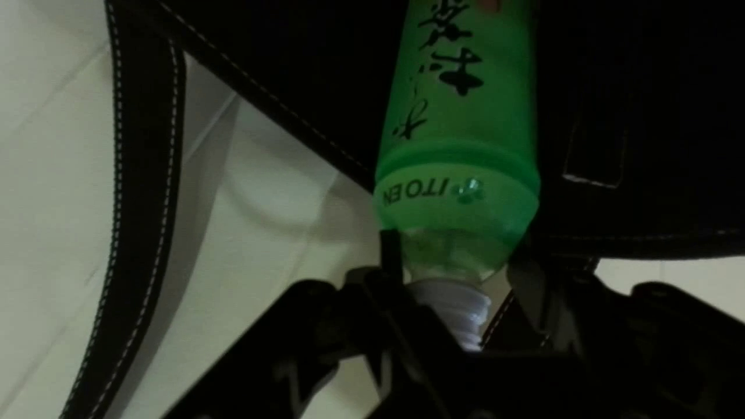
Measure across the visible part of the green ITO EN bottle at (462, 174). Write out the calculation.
Physical span ≈ 6.1 cm
Edge pixels: (376, 174), (538, 174)
Apparent span = 538 - 376 = 162 px
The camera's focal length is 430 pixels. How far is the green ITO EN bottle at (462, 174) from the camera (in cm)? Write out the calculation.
Depth = focal length · physical span / apparent span = 430 · 6.1 / 162 = 16.2 cm
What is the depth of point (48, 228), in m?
0.212
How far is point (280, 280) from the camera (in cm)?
22.9
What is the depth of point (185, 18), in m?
0.176
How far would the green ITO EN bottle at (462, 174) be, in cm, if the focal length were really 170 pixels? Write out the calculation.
Depth = focal length · physical span / apparent span = 170 · 6.1 / 162 = 6.4 cm
